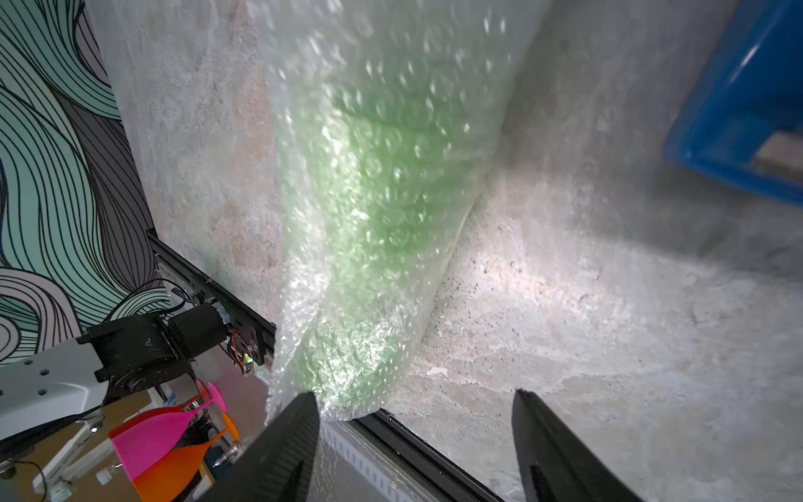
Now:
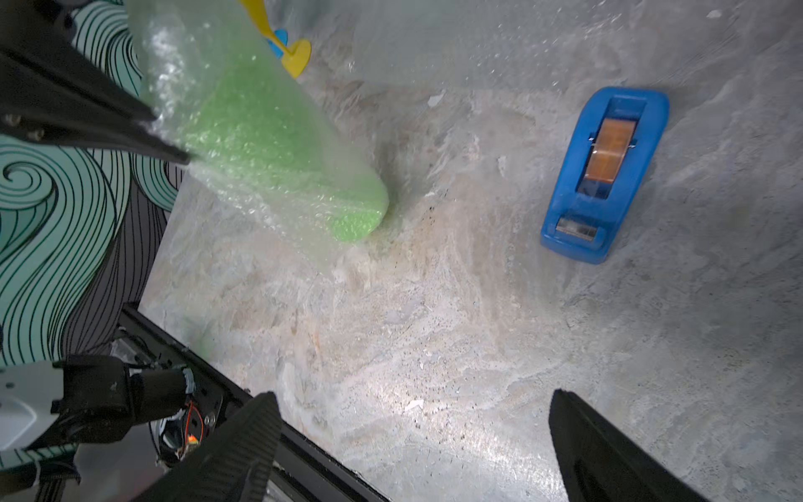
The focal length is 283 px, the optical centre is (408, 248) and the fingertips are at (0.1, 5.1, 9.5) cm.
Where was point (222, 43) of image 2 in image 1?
out of view
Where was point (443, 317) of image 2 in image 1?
[463, 279]
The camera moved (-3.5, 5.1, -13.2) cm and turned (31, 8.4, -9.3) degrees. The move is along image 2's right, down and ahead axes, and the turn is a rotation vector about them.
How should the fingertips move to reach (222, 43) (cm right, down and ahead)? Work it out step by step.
Match in image 1: out of view, so can't triangulate
Estimated depth ≈ 14.2 cm
Right of the camera ≈ -9.4 cm
Down from the camera ≈ -9.6 cm
Offset = (right, down, depth) - fingertips = (-9.4, -9.6, 14.2) - (0.1, 5.1, 9.5) = (-9.5, -14.7, 4.7) cm
Between the fingers? no
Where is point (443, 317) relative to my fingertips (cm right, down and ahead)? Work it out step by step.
Match in image 1: (463, 279)
Lens distortion: small
Without the rotation = (463, 279) rotated by (-31, -8.4, 9.3) degrees = (407, 468)
Parallax in y = 468 - 317 = 151 px
Pixels from centre = 468 - 248 = 220 px
Depth = (focal length · move down - pixels from centre · move ahead) / parallax = (283 · 5.1 - 220 · (-13.2)) / 151 = (1443.3 - (-2904)) / 151 = 4347.3 / 151 = 28.8 cm
Right of the camera ≈ 3.5 cm
Down from the camera ≈ 6.6 cm
Offset = (right, down, depth) - fingertips = (3.5, 6.6, 28.8) - (0.1, 5.1, 9.5) = (3.4, 1.5, 19.3) cm
Between the fingers? no
